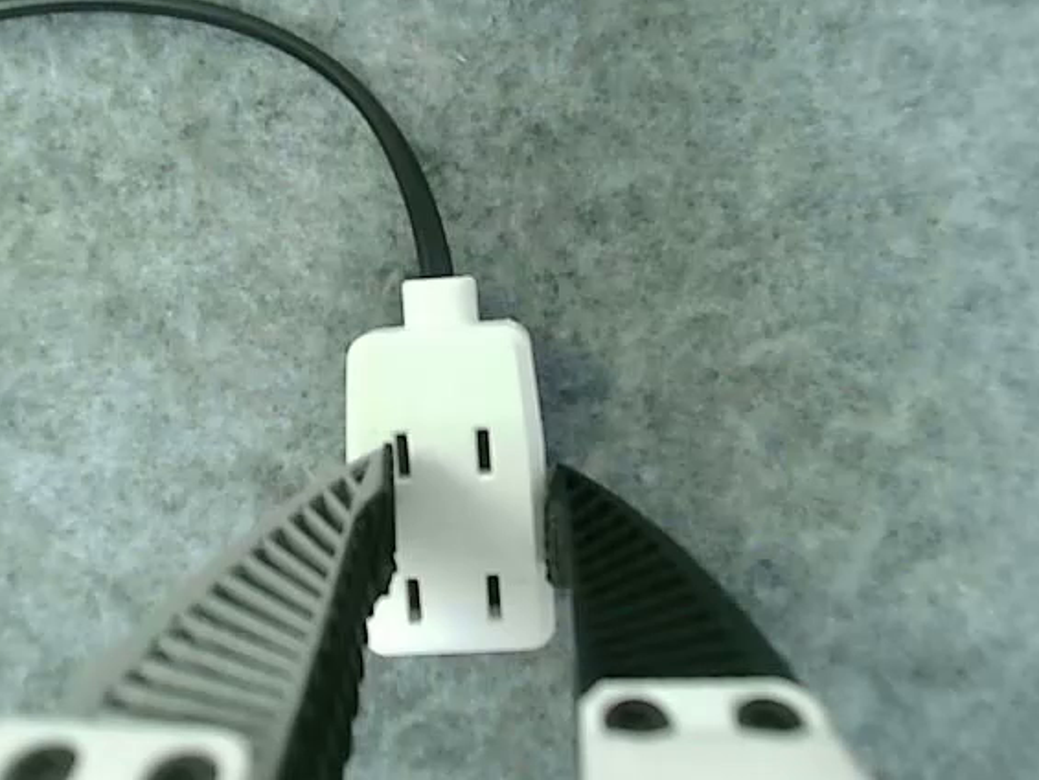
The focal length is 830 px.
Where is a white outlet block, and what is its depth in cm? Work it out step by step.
Position in the image: (447, 381)
Edge pixels: (434, 279), (458, 654)
Span in pixels = sqrt((458 - 434)^2 + (654 - 279)^2) = 376 px
True span: about 5.5 cm
Distance = focal length * true span / span in pixels = 830 * 5.5 / 376 = 12.1 cm
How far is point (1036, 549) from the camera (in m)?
0.15
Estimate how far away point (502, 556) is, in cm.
12.0
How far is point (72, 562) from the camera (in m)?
0.14
